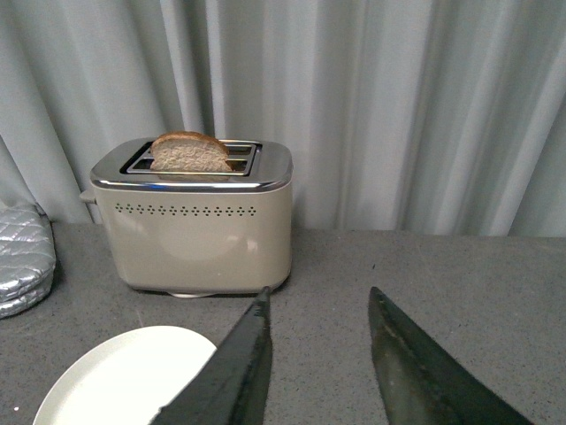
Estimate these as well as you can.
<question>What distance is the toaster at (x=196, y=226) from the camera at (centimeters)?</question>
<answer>42.7 centimeters</answer>
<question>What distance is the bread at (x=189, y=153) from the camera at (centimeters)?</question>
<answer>41.7 centimeters</answer>
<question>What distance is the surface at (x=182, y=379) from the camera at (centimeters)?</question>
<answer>38.6 centimeters</answer>
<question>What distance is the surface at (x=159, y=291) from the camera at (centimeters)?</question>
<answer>51.0 centimeters</answer>
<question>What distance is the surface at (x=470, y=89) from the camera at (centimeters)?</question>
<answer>53.1 centimeters</answer>
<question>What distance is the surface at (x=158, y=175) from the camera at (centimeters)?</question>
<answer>41.6 centimeters</answer>
